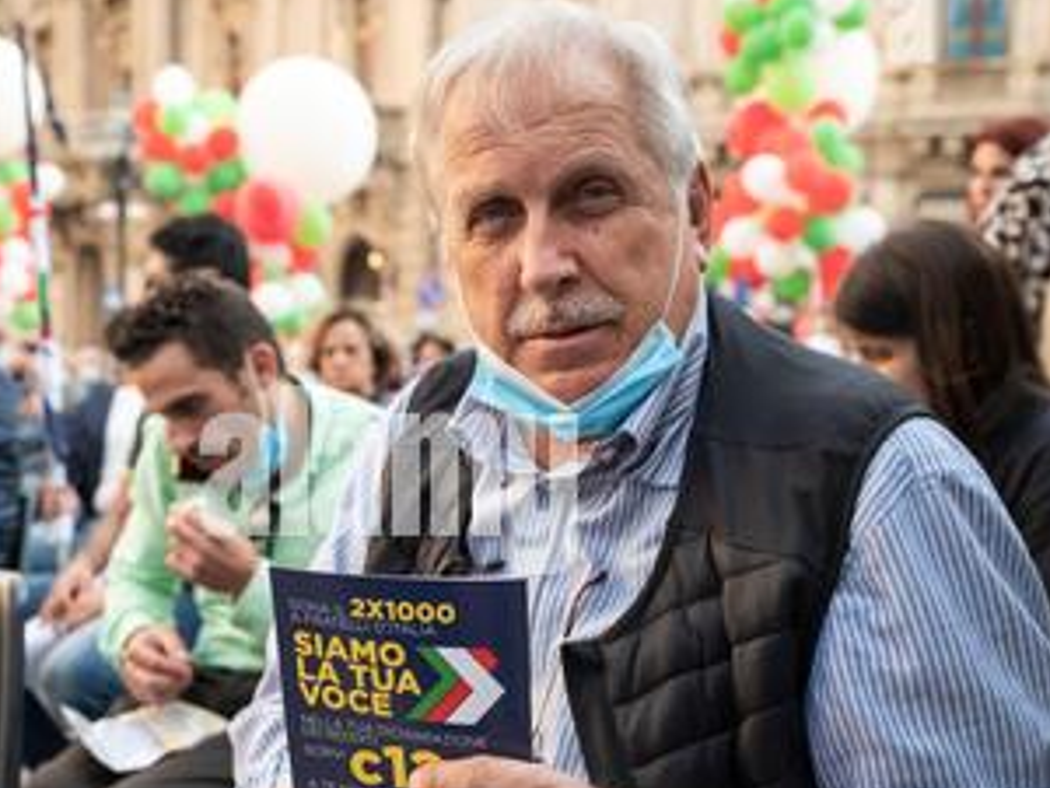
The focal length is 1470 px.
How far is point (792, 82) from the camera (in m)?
6.891
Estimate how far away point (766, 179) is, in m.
6.816
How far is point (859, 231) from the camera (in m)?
6.898
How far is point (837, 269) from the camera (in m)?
6.859
